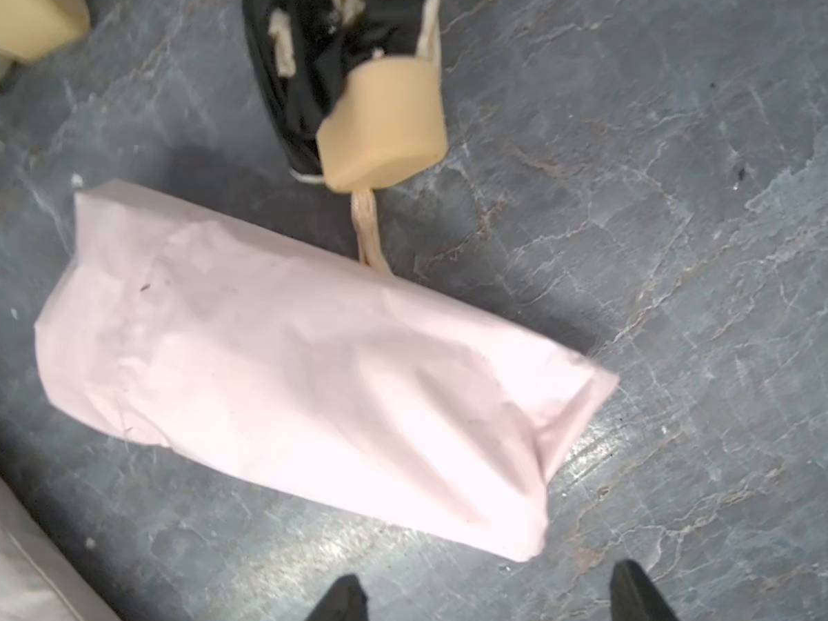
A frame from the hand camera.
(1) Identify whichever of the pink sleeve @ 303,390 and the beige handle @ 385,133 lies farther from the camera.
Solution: pink sleeve
